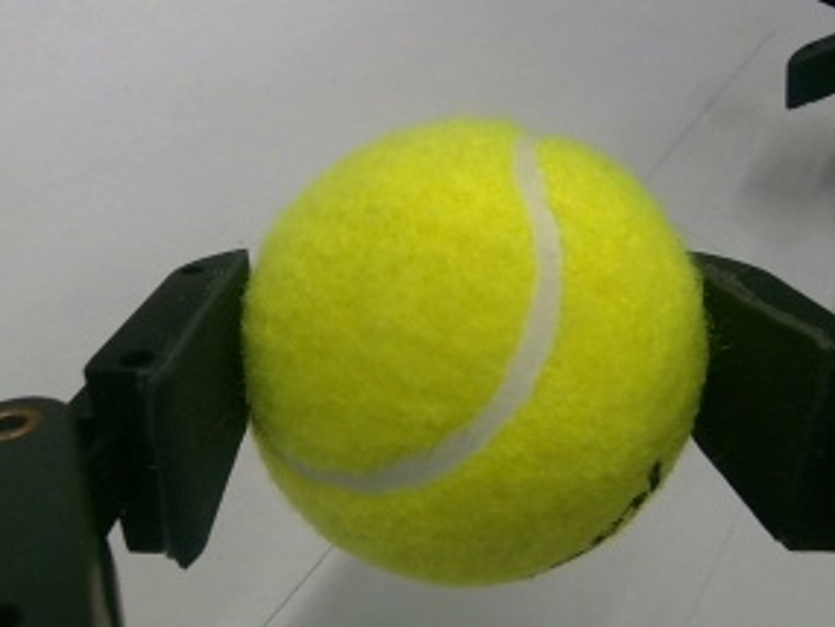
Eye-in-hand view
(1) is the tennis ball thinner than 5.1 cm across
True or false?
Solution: false
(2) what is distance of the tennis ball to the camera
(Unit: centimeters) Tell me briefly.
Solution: Close to 7.8 cm.
